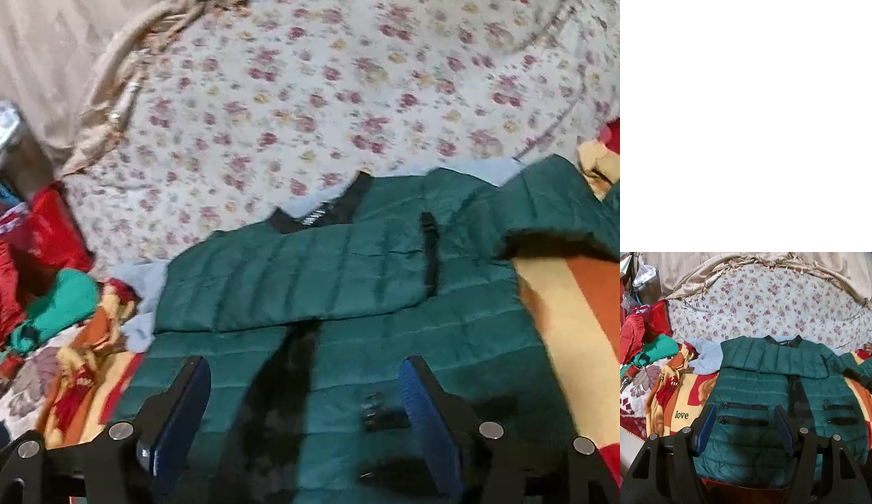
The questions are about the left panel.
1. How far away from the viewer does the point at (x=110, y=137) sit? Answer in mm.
668 millimeters.
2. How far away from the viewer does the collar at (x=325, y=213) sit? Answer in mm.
478 millimeters.
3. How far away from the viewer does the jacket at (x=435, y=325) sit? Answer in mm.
274 millimeters.
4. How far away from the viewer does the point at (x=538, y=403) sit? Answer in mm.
174 millimeters.
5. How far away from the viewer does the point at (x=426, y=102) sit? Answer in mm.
507 millimeters.
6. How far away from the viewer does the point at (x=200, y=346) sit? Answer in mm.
380 millimeters.
